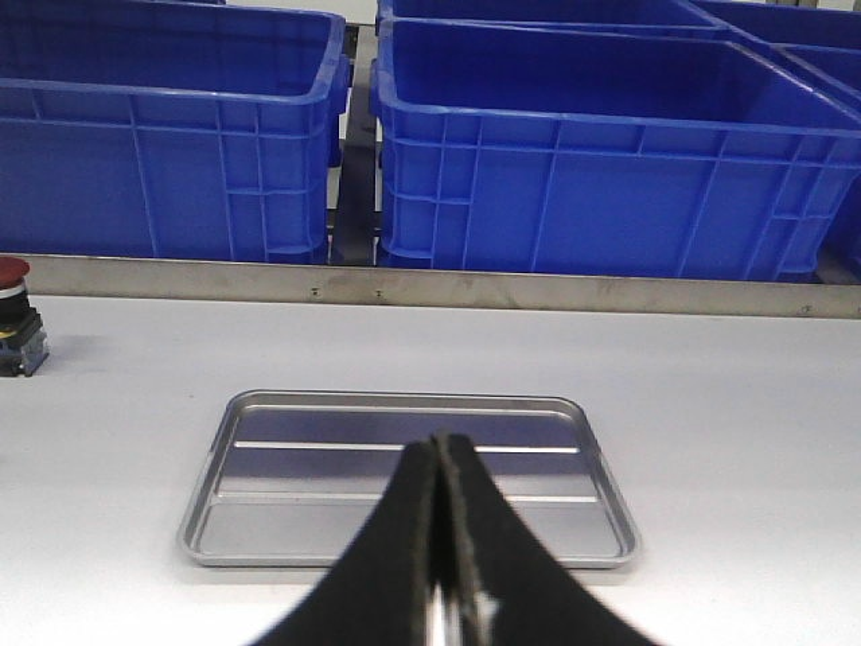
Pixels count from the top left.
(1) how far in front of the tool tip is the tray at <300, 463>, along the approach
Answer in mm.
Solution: 240
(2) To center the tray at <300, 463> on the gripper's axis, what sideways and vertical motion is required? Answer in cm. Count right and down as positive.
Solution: (-8.0, 15.5)
